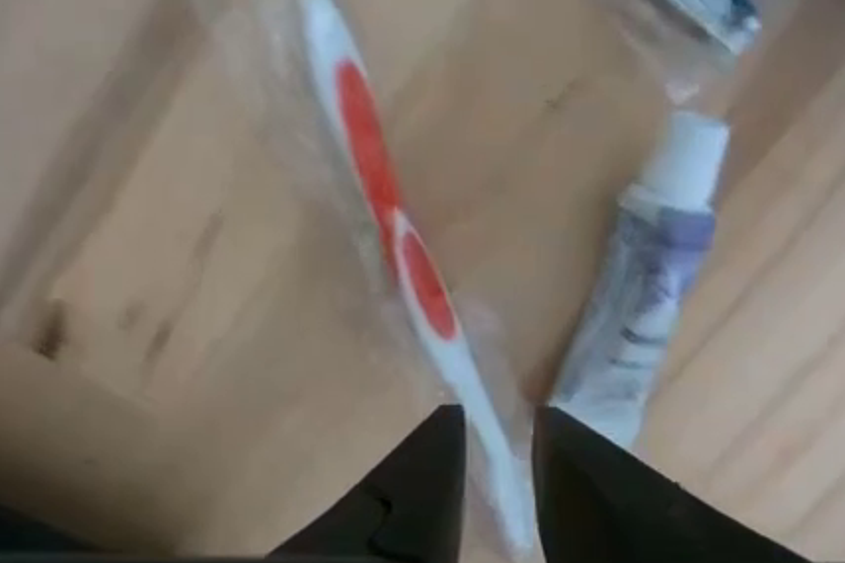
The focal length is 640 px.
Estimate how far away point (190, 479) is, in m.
0.183
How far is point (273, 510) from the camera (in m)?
0.192
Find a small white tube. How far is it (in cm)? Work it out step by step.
Location: (636, 299)
Opposite edges: (605, 260), (687, 290)
Size in pixels = sqrt((687 - 605)^2 + (290 - 260)^2) = 87 px
Real size: about 2.4 cm
Depth = focal length * real size / size in pixels = 640 * 2.4 / 87 = 17.7 cm
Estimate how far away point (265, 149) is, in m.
0.156
